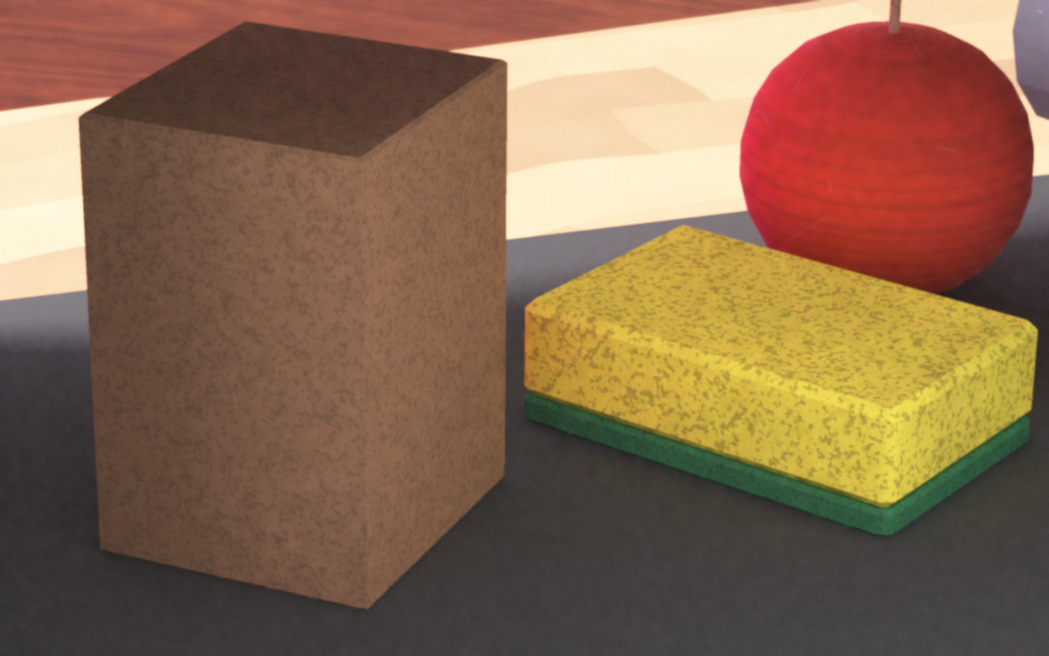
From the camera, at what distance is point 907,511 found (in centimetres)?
59.1

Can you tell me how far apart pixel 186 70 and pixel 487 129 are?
58 mm

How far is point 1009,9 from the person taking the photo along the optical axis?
148.6 cm

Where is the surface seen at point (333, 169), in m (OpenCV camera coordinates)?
(-0.033, -0.028, 0.527)

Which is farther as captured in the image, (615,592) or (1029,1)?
(1029,1)

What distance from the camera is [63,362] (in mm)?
663

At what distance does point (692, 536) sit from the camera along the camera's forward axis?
0.589 metres

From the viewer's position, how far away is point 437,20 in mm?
3582

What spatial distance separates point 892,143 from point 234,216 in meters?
0.181

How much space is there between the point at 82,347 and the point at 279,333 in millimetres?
137

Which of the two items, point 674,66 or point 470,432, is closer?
point 470,432

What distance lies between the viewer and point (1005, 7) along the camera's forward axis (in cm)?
148.8

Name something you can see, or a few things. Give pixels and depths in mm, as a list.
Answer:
- box (297, 307): 541 mm

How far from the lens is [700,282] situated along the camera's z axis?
0.636m

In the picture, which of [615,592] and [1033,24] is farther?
[1033,24]

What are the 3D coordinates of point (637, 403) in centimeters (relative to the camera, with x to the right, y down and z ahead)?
(2.3, 1.5, 61.5)

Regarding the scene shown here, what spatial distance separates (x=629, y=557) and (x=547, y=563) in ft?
0.053

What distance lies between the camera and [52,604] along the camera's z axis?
1.841 ft
